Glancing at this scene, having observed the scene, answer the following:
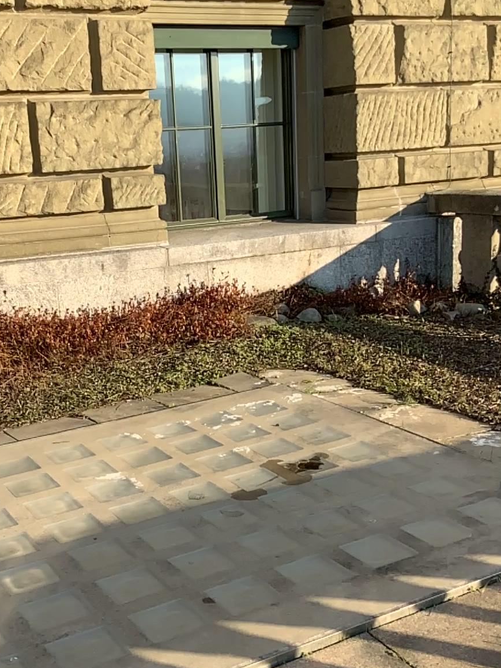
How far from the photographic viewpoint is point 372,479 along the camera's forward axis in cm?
340

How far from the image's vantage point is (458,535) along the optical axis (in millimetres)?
2957

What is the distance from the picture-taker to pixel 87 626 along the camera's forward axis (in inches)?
98.5

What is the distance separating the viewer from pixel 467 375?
4660 millimetres

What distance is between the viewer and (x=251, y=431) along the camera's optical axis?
3.99m

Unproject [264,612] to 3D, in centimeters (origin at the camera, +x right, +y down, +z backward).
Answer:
(4, 78, -255)

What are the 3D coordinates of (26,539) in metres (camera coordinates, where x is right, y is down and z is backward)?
(-0.76, 0.70, -3.05)

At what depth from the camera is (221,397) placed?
451cm

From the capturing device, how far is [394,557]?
2.84 m

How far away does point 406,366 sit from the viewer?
15.9ft

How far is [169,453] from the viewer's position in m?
3.78
